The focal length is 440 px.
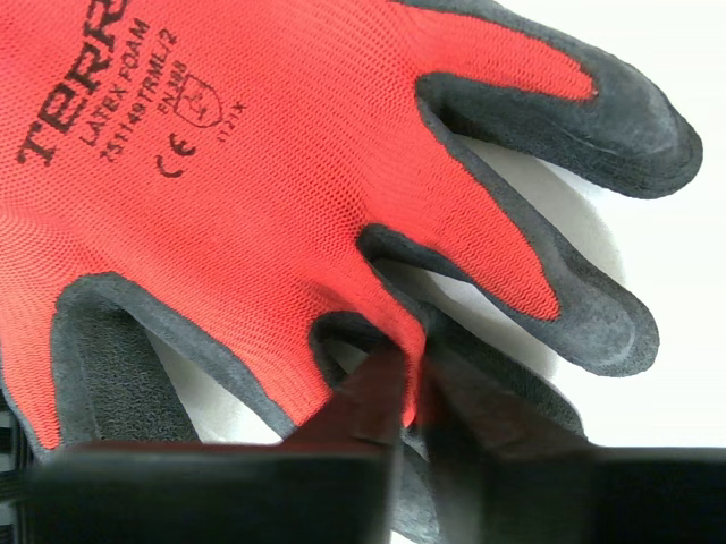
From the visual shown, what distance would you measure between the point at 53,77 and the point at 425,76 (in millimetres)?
74

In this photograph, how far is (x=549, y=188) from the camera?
0.10 m

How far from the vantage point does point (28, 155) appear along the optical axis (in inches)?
3.45

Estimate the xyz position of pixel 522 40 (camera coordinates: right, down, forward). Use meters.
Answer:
(0.028, -0.044, 0.081)

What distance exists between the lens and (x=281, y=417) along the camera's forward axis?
0.10 meters

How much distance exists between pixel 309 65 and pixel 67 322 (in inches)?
3.07

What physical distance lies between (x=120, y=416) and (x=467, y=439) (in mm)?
79

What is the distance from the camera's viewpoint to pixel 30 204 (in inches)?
3.51

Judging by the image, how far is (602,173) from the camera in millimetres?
91

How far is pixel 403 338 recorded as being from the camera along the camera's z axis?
0.316ft

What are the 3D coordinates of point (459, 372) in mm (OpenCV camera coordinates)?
(17, 18, 82)

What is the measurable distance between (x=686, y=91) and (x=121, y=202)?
0.407ft

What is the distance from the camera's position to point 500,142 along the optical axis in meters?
0.10

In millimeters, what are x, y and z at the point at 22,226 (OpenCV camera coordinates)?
(-72, -10, 90)

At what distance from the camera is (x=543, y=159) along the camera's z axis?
0.10m

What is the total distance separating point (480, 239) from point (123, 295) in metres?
0.08

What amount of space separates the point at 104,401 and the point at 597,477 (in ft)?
0.33

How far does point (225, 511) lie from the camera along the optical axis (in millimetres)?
35
